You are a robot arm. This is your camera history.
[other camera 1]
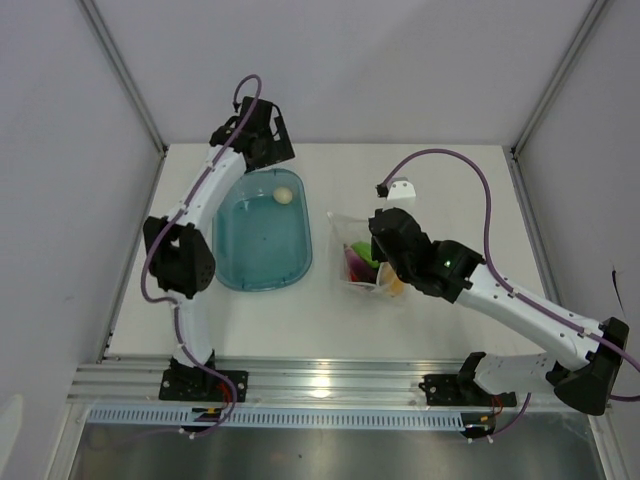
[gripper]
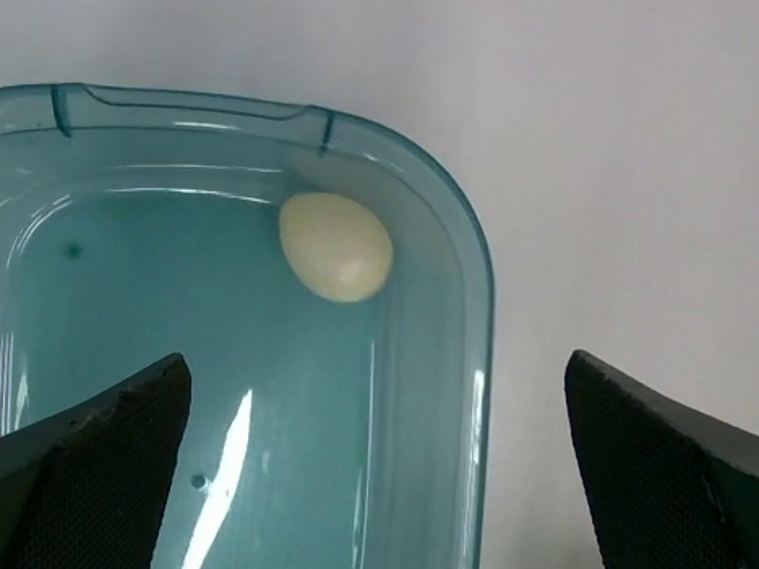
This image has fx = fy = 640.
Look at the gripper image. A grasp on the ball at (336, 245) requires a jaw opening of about 54 millimeters.
